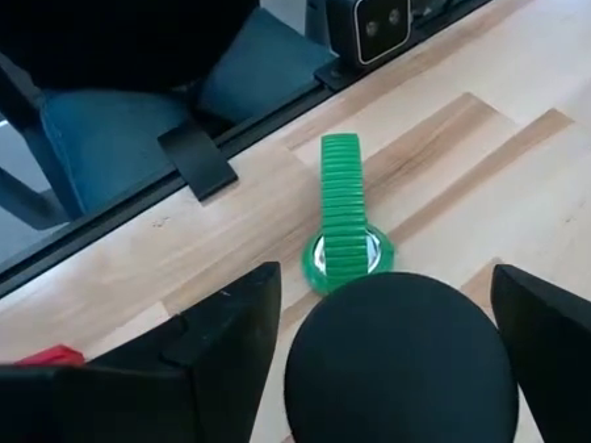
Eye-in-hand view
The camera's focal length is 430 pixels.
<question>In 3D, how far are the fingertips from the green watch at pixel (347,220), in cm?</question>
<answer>Around 8 cm to the green watch at pixel (347,220).</answer>
